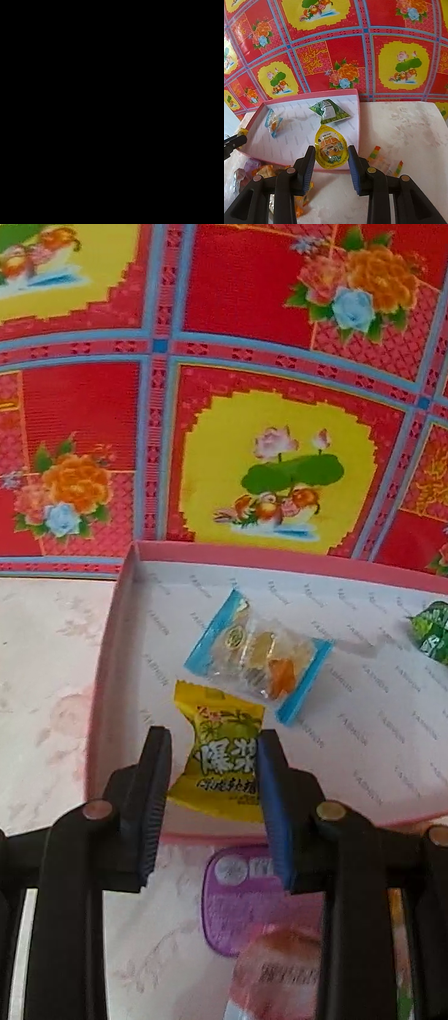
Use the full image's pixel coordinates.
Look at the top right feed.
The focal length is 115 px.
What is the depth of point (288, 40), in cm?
17.3
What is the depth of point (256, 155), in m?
0.214
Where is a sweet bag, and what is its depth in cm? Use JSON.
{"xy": [273, 124], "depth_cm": 24.3}
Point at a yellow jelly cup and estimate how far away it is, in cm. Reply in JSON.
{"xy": [331, 150], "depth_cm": 11.2}
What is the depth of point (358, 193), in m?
0.064
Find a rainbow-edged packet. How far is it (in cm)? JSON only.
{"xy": [387, 161], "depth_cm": 13.6}
